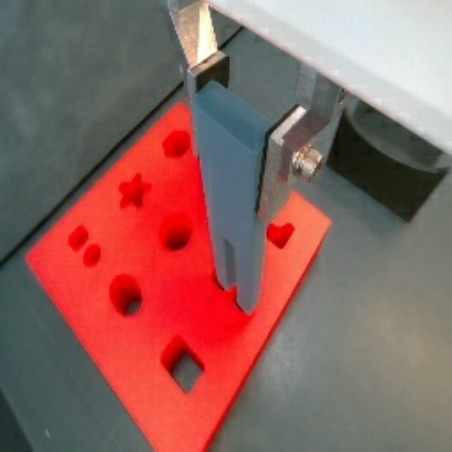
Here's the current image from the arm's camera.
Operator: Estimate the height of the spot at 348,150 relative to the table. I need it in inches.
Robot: 1.3 inches
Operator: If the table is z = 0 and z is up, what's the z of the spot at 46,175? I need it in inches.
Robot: 1.1 inches
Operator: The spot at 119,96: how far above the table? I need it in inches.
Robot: 1.4 inches
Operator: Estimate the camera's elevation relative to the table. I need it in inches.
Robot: 11.7 inches
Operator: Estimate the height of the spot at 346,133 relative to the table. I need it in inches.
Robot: 2.0 inches
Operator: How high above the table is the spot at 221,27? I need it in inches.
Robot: 0.7 inches
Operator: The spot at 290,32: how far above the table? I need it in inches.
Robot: 10.0 inches
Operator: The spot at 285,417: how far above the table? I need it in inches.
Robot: 0.0 inches
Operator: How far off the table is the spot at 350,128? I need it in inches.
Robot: 2.3 inches
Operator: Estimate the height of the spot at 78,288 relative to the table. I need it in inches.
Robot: 1.9 inches
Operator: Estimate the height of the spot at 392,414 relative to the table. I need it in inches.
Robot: 0.0 inches
